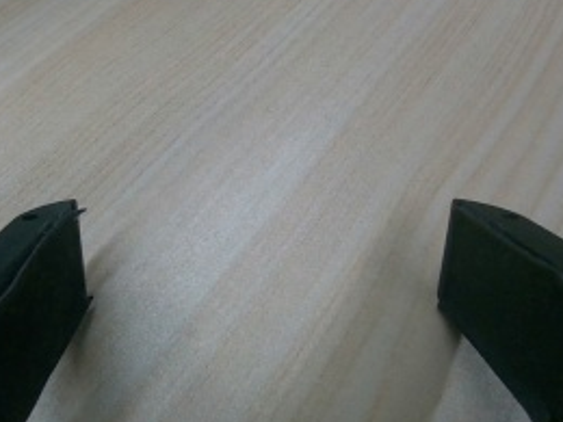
between the surface at (260, 74) and the surface at (527, 349) which is further from camera
Tell me briefly. The surface at (260, 74) is the more distant one.
Who is nearer to the camera, the surface at (312, 340) or the surface at (14, 241)? Tell me briefly. The closer one is the surface at (14, 241).
Now find how far the surface at (260, 74) is from the surface at (14, 241). Tell me briefly. ~8.8 cm
